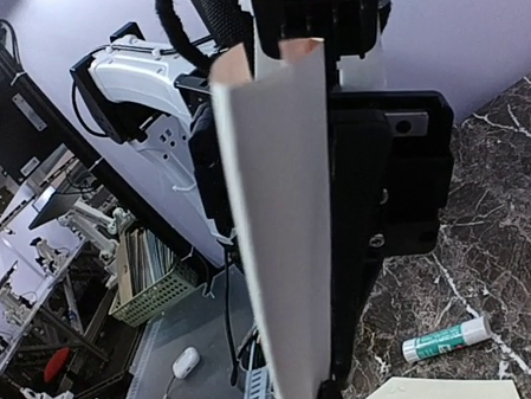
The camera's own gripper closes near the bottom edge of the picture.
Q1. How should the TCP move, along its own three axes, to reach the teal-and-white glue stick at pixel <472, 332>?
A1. Move the gripper 15.0cm to the right, 18.0cm down and 19.2cm forward.

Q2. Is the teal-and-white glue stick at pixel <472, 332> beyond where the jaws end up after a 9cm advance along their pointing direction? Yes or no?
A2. Yes

